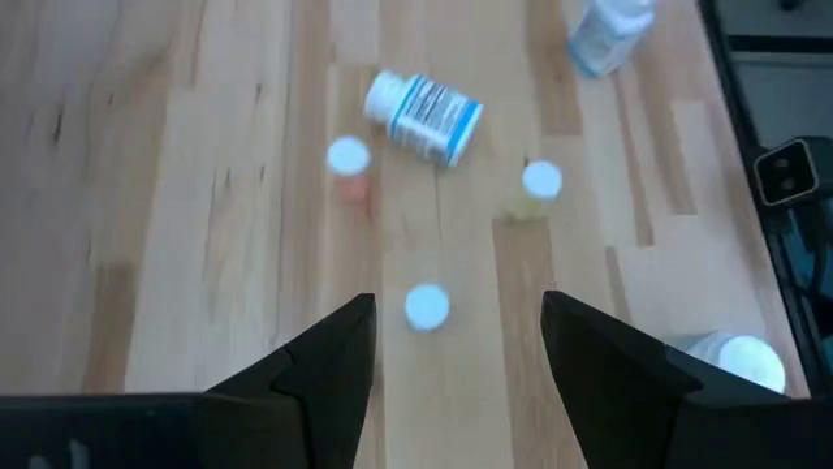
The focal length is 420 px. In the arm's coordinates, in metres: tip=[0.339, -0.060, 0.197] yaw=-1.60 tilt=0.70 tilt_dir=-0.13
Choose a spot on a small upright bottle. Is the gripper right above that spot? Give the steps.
Small upright bottle: pixel (427, 309)
Going straight down, the gripper lands at: (412, 361)
Offset right in the picture ~ 0.005 m
Offset up in the picture ~ 0.026 m
Picture right, in the arm's axes = (cos(yaw), sin(yaw)) = (cos(-1.60), sin(-1.60)) = (-0.029, -1.000)
Picture up, in the arm's axes = (-sin(yaw), cos(yaw)) = (1.000, -0.029)
Move = offset right * picture right + offset up * picture up = 0.005 * (-0.029, -1.000) + 0.026 * (1.000, -0.029) = (0.026, -0.006) m
Goal = tip + move = (0.339, -0.060) + (0.026, -0.006) = (0.365, -0.066) m
Distance to move = sqrt(0.026**2 + (-0.006)**2) = 0.027 m
Lined up (within 0.02 m)? 0.027 >= 0.02, so no
